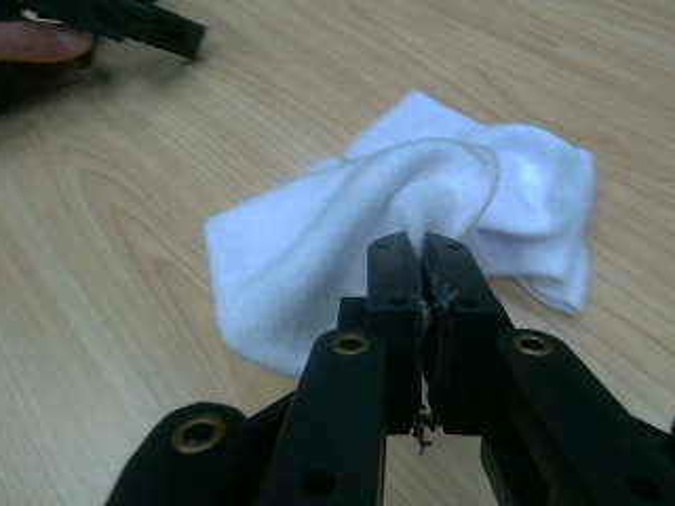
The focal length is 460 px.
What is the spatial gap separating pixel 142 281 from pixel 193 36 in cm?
17.4

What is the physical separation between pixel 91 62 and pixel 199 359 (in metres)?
0.24

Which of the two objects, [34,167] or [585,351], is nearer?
[585,351]

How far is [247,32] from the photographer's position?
0.34m

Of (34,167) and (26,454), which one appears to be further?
(34,167)

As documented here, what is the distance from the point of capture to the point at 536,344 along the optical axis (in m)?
0.07

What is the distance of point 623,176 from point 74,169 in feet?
1.00

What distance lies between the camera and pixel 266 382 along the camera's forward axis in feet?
0.63

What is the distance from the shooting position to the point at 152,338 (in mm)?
209

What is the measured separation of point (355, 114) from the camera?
27.9 centimetres

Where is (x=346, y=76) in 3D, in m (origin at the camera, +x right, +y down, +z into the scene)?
(0.007, -0.115, 0.300)

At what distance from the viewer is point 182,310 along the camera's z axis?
21.5cm

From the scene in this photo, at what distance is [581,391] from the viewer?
6.0 centimetres

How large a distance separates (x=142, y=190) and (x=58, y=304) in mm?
73

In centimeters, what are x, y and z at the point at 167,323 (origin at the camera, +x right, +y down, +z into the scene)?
(-7.6, 3.2, 21.2)

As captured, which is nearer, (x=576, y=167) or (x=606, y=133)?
(x=576, y=167)

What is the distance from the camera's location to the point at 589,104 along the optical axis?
266mm
